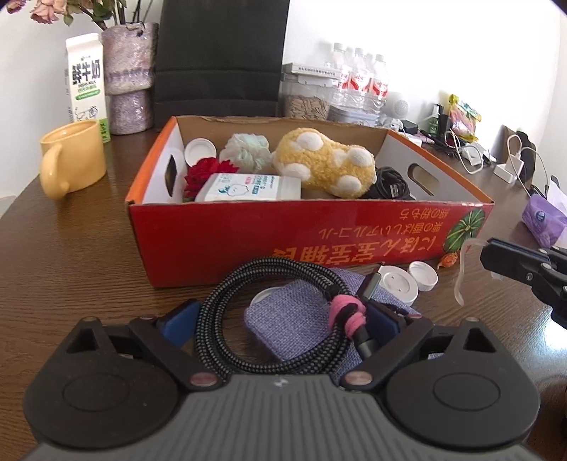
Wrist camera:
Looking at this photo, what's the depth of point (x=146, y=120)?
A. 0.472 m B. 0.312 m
A
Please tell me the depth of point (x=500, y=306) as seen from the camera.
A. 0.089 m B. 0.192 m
B
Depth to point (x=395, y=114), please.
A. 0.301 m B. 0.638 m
B
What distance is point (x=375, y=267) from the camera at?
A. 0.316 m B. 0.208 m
B
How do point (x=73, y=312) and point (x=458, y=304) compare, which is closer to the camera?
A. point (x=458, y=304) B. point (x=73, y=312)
B
